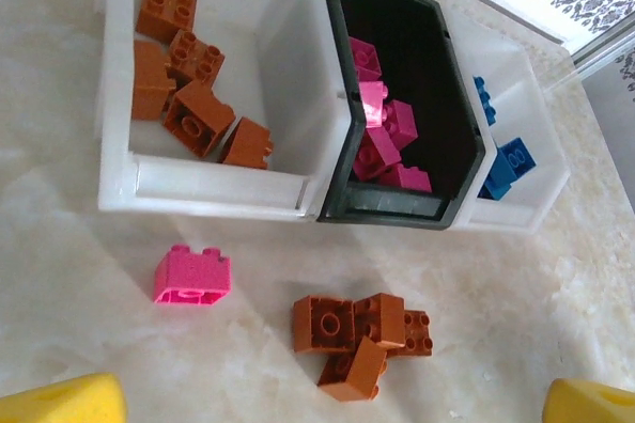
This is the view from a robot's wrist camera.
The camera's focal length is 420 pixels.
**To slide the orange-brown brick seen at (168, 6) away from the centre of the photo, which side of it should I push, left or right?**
right

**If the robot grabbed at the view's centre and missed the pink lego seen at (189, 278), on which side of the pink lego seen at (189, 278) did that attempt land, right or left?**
right

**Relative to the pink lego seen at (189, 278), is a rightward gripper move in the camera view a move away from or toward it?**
away from

